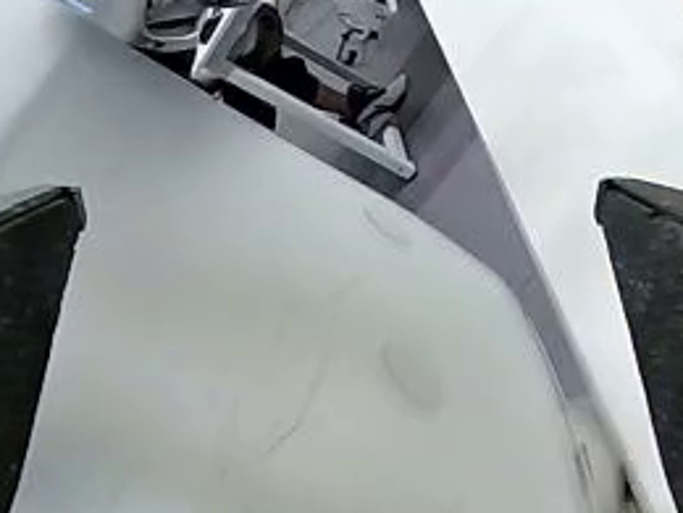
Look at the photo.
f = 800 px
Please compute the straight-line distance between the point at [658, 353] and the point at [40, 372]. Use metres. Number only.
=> 0.069
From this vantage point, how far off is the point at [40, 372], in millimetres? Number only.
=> 93
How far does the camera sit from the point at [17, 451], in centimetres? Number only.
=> 8.8
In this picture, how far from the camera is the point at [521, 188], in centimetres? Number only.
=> 41.0
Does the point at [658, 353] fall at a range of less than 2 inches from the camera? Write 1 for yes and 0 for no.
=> 0
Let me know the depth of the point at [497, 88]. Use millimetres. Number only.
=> 478
